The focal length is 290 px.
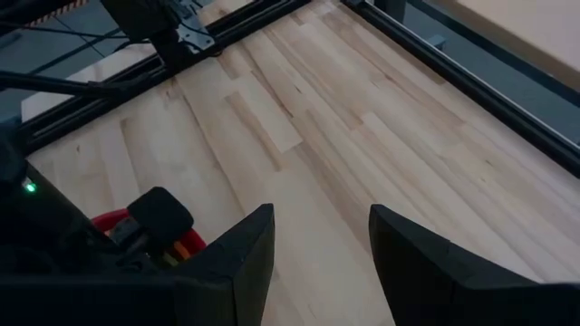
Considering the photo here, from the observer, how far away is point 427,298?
0.223ft

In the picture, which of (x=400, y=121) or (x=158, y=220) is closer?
(x=158, y=220)

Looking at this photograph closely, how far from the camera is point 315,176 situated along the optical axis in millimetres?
445

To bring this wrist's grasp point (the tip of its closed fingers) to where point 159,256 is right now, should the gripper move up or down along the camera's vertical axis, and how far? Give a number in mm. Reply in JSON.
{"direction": "down", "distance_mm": 71}

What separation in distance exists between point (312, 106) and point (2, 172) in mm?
411

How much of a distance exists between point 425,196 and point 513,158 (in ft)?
0.436

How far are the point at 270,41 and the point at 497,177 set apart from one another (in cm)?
48.3

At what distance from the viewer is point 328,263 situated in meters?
0.380

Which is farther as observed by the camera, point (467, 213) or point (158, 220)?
point (467, 213)

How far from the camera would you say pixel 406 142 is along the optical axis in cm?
44.5

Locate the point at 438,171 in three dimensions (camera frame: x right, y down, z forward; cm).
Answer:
(20.4, 1.0, 41.3)

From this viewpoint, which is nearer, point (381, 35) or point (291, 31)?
point (381, 35)

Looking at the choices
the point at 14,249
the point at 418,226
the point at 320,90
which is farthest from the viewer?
the point at 320,90

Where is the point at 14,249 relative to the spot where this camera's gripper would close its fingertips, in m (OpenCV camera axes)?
(-0.174, 0.031, 0.063)

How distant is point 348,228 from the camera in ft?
1.304

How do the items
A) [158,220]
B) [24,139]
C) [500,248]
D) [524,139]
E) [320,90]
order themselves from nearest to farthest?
[158,220]
[500,248]
[524,139]
[320,90]
[24,139]

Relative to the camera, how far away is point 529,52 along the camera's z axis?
45.2 cm

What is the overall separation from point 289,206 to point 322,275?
0.105 metres

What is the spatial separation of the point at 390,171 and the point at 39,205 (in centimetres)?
38.6

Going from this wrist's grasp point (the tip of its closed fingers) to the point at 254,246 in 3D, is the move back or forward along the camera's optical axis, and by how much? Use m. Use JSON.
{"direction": "back", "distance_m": 0.037}

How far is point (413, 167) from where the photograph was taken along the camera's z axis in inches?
16.60

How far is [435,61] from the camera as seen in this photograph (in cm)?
49.2

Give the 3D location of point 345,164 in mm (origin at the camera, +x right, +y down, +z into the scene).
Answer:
(79, -1, 445)

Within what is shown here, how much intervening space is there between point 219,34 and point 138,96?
0.716ft

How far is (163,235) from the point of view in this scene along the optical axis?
276 mm

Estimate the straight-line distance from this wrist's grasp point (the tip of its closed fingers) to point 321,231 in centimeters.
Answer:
30.3

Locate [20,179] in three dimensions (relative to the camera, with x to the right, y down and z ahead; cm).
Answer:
(-16.9, 0.9, 18.1)
